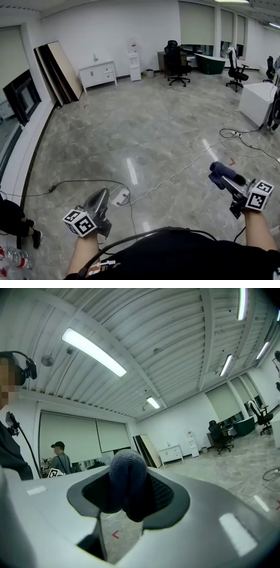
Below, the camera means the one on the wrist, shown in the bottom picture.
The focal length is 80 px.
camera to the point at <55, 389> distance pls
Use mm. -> 1306 mm
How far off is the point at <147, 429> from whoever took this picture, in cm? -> 507.2 cm
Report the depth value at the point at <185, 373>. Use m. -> 2.453 m
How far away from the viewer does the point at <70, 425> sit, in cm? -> 198.5 cm
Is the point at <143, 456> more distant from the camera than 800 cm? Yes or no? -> no
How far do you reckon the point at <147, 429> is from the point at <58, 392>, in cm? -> 456.4 cm
